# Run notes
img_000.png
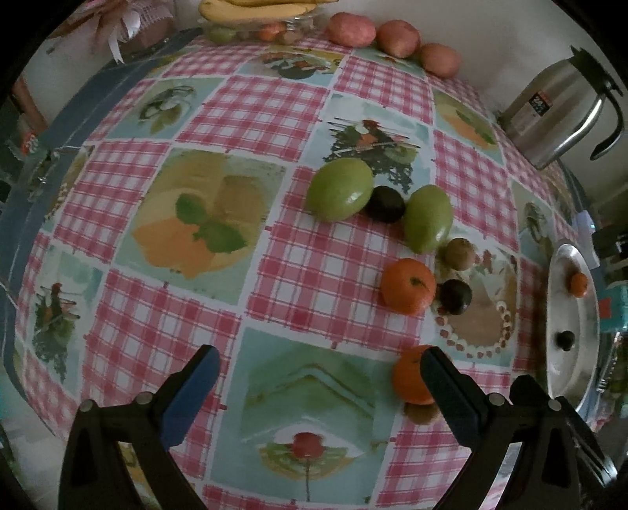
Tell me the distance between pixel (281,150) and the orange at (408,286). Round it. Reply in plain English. Looks like 15 cm.
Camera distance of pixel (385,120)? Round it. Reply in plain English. Maybe 21 cm.
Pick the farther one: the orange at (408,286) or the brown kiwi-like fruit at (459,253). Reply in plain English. The brown kiwi-like fruit is deeper.
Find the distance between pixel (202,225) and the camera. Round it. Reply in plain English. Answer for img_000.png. About 16 cm from the camera.
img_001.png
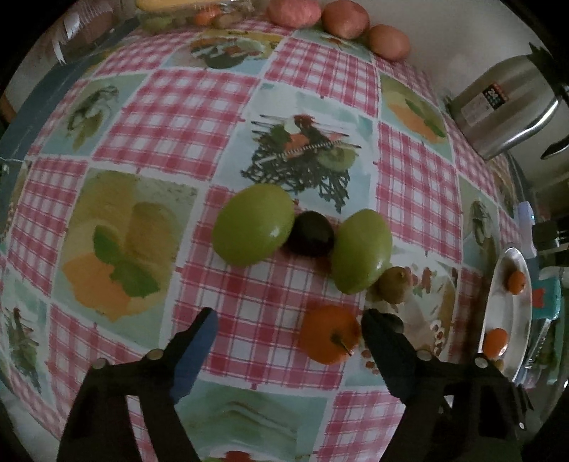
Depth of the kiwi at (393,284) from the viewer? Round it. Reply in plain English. Depth: 14 cm.
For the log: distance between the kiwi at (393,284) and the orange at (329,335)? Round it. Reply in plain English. Just about 6 cm.
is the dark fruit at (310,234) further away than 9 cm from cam Yes.
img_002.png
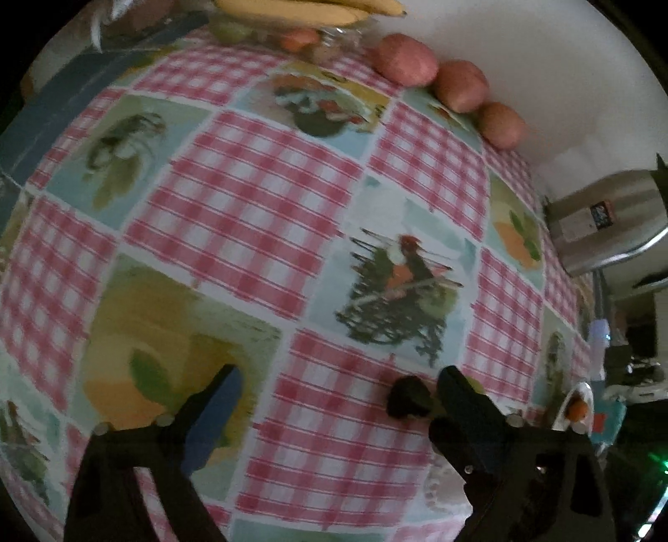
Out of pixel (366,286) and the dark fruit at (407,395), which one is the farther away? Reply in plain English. Pixel (366,286), it's more distant.
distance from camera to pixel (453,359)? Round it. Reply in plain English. That's 17 cm.
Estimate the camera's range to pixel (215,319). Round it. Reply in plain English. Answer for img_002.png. The depth is 13 cm.
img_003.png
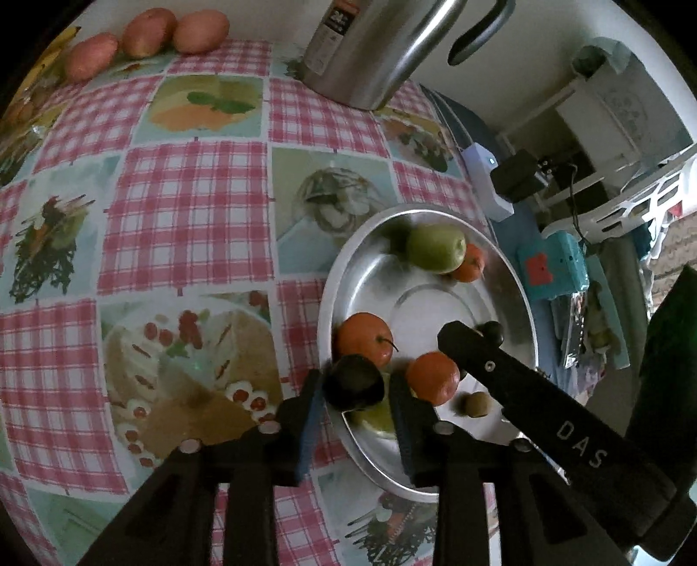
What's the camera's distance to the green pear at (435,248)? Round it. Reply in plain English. Roughly 19 cm.
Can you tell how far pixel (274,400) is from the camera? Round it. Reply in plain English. Around 15 cm.
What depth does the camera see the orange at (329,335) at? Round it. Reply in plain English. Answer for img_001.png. Looks like 11 cm.
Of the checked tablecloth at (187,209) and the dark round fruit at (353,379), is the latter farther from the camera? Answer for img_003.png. No.
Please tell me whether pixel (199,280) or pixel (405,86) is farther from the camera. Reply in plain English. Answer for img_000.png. It would be pixel (405,86).
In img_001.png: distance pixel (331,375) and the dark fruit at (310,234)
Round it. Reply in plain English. Estimated: 10 cm.
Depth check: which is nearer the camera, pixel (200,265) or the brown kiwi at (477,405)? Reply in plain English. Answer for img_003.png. Looks like pixel (200,265).
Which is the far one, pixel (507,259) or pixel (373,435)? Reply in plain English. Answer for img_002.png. That would be pixel (507,259).
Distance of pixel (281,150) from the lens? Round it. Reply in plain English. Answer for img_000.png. Somewhere near 18 cm.
